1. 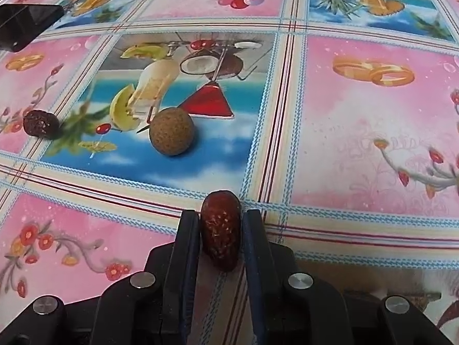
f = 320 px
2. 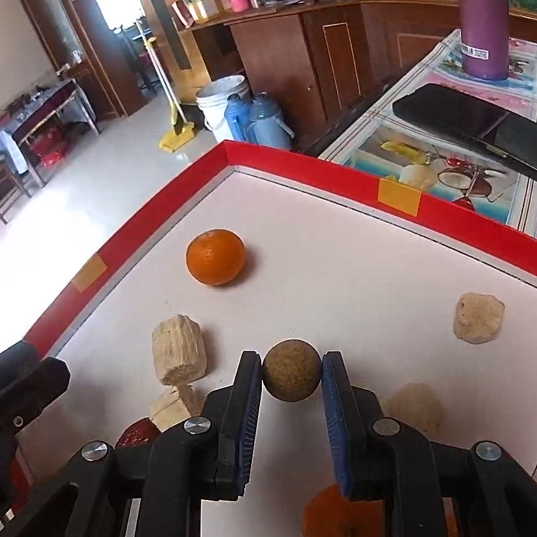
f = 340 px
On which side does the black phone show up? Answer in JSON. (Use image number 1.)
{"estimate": "left"}

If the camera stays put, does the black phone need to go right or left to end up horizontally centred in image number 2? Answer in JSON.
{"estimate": "left"}

